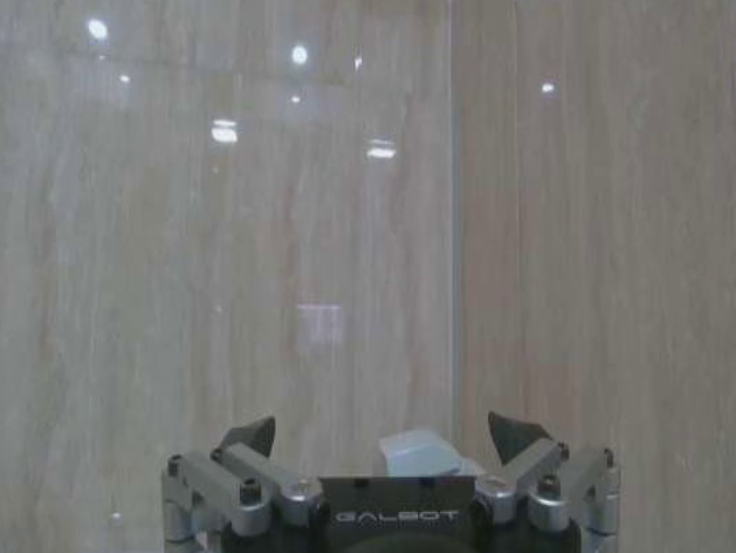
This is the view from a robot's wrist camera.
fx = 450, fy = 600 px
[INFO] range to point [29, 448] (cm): 71.5
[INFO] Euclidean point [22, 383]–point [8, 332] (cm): 6.7
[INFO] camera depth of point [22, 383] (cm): 72.6
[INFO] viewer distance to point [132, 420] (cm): 74.7
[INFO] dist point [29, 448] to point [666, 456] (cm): 87.4
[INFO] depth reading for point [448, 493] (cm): 13.9
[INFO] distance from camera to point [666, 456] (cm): 36.8
